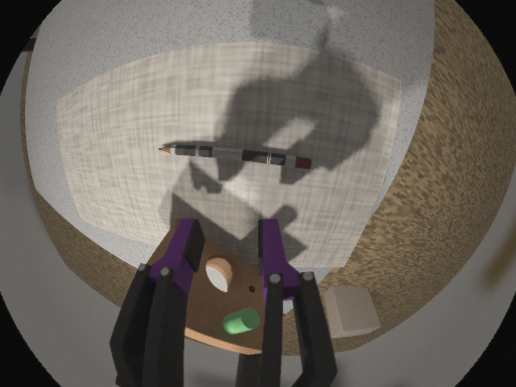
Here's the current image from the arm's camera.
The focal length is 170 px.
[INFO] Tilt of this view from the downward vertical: 27°
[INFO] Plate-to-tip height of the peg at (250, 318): 2.7 cm
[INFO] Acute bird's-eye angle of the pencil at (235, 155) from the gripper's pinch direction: 7°
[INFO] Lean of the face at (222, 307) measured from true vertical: 0°
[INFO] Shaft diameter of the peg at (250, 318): 1.8 cm
